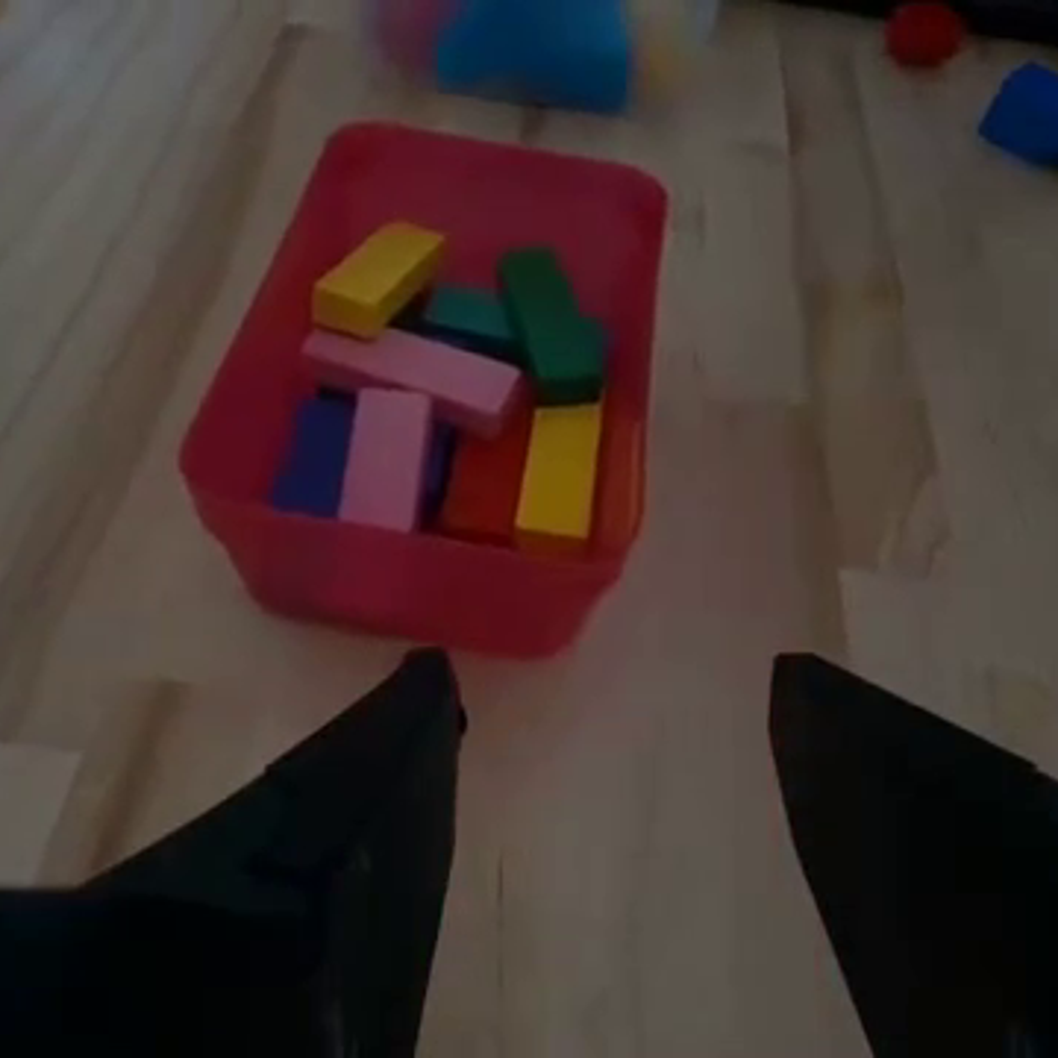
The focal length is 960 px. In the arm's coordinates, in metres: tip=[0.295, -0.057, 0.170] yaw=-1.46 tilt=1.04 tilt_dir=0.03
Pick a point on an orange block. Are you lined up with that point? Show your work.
Orange block: pixel (489, 456)
Where the gripper would land if lowered straight down: (488, 1039)
Offset right in the image: about -0.007 m
Offset up in the image: about 0.178 m
Image right, in the arm's axes = (cos(yaw), sin(yaw)) = (cos(-1.46), sin(-1.46)) = (0.111, -0.994)
Image up, in the arm's axes = (-sin(yaw), cos(yaw)) = (0.994, 0.111)
Move = offset right * image right + offset up * image up = -0.007 * (0.111, -0.994) + 0.178 * (0.994, 0.111) = (0.176, 0.027) m
Goal = tip + move = (0.295, -0.057) + (0.176, 0.027) = (0.471, -0.030) m
Distance to move = sqrt(0.176^2 + 0.027^2) = 0.178 m
Lined up (within 0.02 m)? 0.178 >= 0.02, so no
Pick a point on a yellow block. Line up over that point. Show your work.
Yellow block: pixel (371, 283)
Where the gripper would land if lowered straight down: (488, 1039)
Offset right in the image: about -0.054 m
Offset up in the image: about 0.229 m
Image right, in the arm's axes = (cos(yaw), sin(yaw)) = (cos(-1.46), sin(-1.46)) = (0.111, -0.994)
Image up, in the arm's axes = (-sin(yaw), cos(yaw)) = (0.994, 0.111)
Move = offset right * image right + offset up * image up = -0.054 * (0.111, -0.994) + 0.229 * (0.994, 0.111) = (0.222, 0.079) m
Goal = tip + move = (0.295, -0.057) + (0.222, 0.079) = (0.517, 0.022) m
Distance to move = sqrt(0.222^2 + 0.079^2) = 0.236 m
Lined up already (within 0.02 m)? 0.236 >= 0.02, so no
